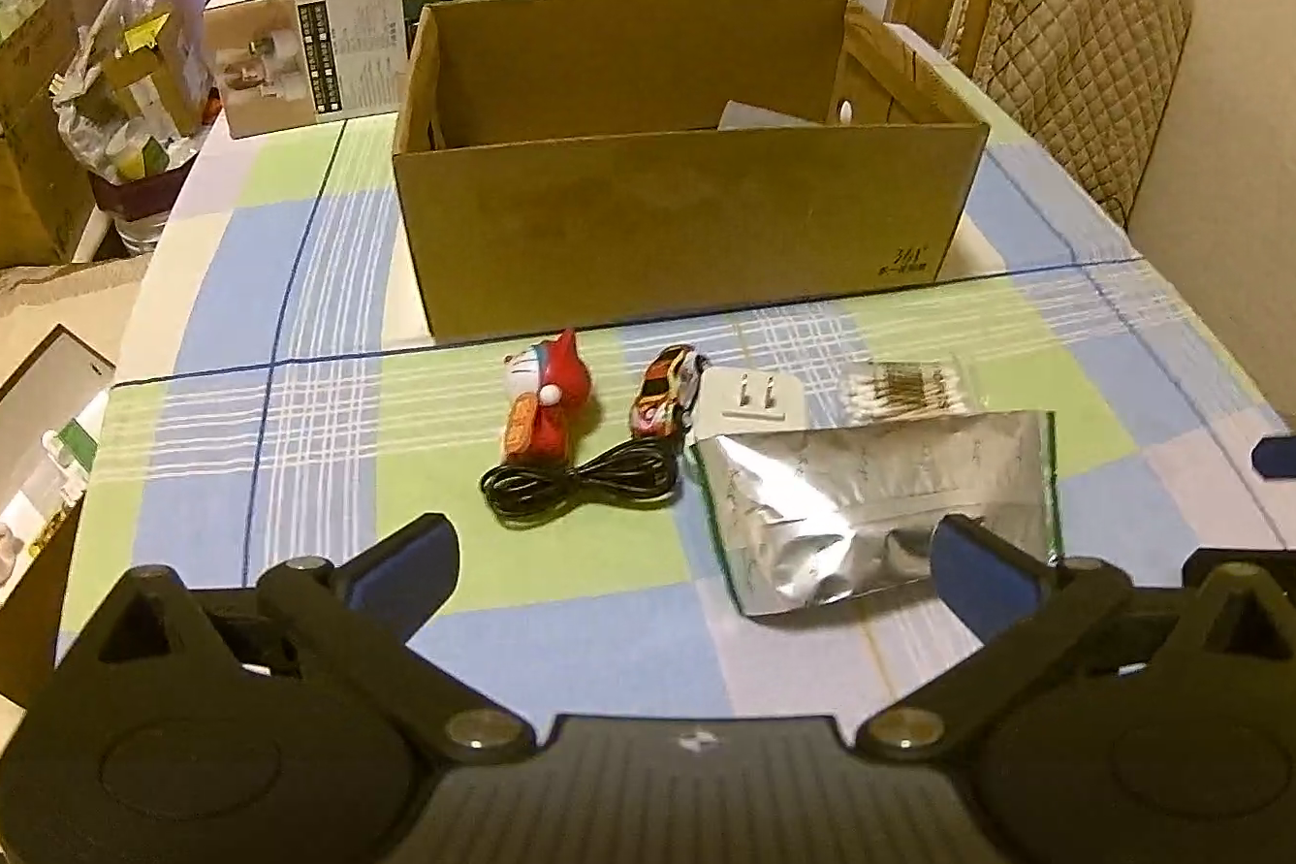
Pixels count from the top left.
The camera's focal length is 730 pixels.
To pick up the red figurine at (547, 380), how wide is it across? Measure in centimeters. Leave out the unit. 3.9
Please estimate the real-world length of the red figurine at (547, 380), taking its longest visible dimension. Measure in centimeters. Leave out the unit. 6.2
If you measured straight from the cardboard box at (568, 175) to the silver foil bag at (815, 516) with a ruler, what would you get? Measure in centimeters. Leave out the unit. 20.1
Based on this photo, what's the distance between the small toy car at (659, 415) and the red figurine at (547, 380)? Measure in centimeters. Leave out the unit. 5.9
